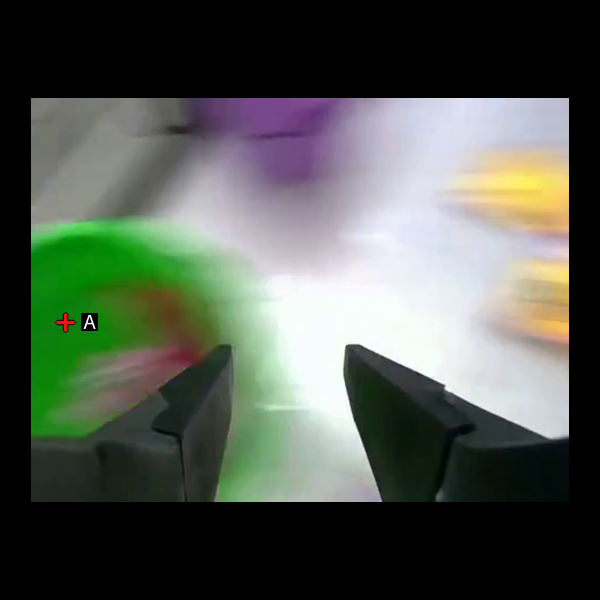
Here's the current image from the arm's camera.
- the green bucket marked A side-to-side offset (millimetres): 131 left
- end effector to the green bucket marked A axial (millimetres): 111
